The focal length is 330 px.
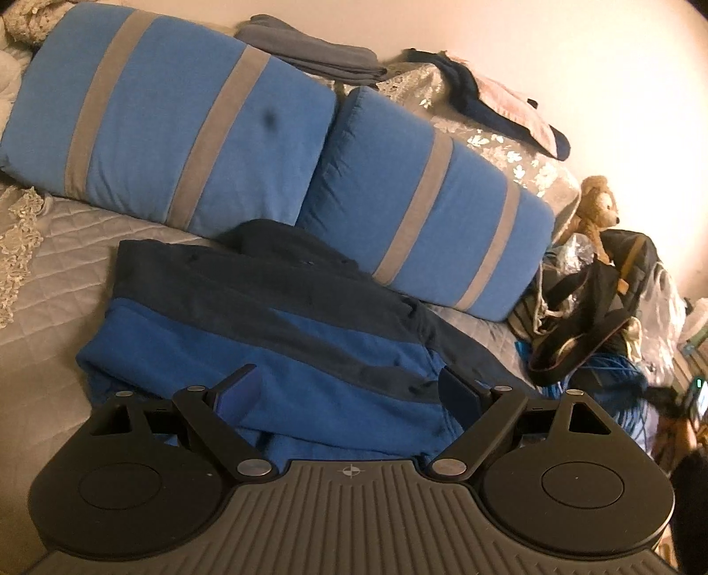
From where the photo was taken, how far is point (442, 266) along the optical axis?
2.078 ft

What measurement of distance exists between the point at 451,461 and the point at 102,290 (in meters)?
0.428

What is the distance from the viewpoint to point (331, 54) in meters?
0.506

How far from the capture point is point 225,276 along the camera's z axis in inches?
15.96

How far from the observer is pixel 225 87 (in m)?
0.378

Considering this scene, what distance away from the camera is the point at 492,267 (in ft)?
2.191

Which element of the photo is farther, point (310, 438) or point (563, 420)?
point (310, 438)

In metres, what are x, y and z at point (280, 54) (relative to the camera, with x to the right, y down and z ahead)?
(-0.131, -0.431, 0.461)

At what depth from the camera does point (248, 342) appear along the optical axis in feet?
1.154

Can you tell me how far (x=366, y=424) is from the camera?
13.80 inches

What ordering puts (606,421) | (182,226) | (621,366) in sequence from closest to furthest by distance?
(606,421) < (182,226) < (621,366)

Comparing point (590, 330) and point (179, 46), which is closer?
point (179, 46)

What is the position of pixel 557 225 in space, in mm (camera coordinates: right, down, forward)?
(593, -202, 808)

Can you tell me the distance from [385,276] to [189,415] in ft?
1.810

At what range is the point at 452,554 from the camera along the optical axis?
37 millimetres

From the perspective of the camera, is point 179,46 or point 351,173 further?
point 351,173

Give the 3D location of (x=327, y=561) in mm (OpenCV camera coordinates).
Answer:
(-4, 40, 37)

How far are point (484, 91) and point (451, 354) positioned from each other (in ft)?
1.723

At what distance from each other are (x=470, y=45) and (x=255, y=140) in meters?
0.661

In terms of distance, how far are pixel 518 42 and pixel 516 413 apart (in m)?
1.017

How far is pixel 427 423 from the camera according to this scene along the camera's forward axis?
0.400m

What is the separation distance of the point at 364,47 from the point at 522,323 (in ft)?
2.589

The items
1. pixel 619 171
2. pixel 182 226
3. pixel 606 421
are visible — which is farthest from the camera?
pixel 619 171
